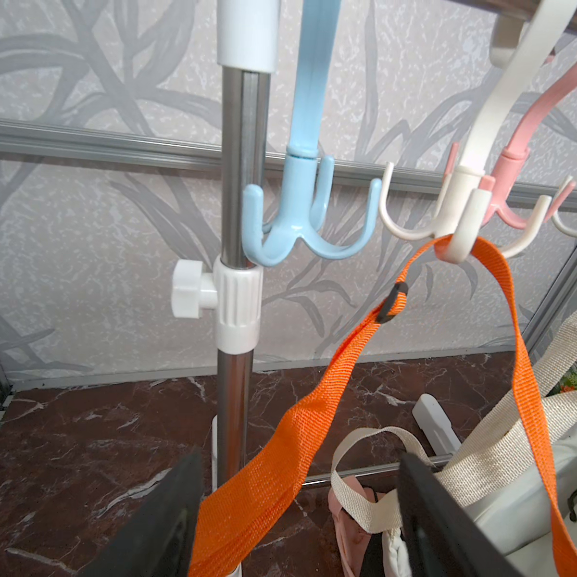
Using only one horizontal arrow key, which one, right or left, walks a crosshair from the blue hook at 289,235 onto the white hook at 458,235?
right

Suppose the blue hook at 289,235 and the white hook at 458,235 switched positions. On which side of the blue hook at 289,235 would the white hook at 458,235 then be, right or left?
left

